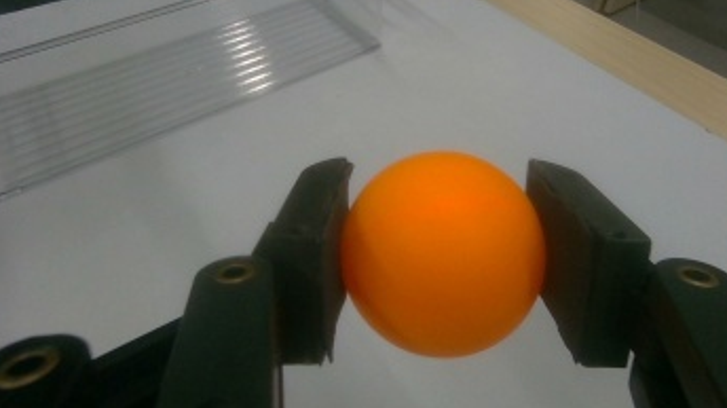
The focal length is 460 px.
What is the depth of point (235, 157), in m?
0.260
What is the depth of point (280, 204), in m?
0.239
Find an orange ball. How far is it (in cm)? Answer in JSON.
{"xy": [442, 235], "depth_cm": 7.0}
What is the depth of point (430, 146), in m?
0.268
